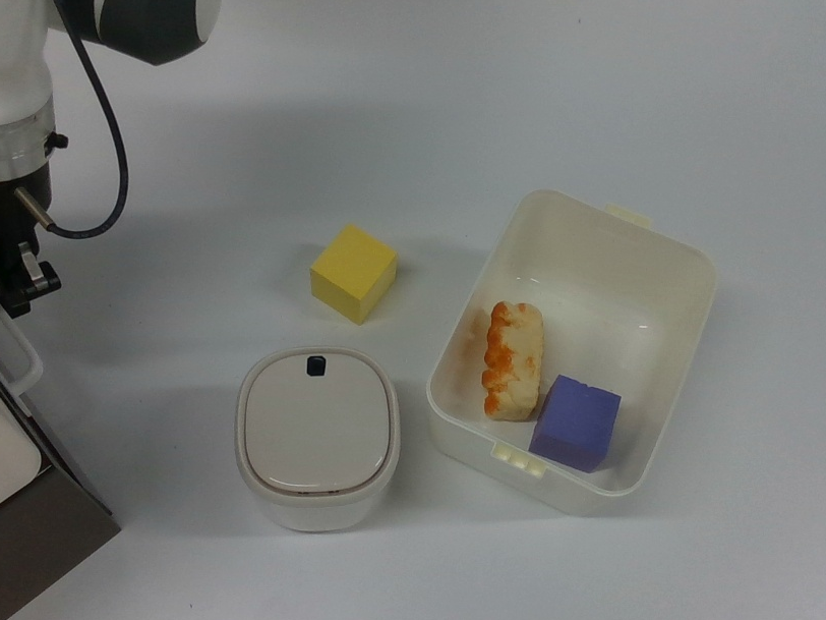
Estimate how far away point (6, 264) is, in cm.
67.3
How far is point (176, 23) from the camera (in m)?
0.58
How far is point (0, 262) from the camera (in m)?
0.68
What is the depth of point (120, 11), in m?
0.57
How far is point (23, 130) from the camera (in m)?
0.58
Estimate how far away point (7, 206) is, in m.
0.62
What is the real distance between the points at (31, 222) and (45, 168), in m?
0.04
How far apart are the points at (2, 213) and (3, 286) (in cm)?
10.1
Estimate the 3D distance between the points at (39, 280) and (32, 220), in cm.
4.6
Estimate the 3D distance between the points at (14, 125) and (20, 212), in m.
0.08
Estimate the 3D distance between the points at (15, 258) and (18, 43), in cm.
18.0
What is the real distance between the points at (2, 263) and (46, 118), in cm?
14.4
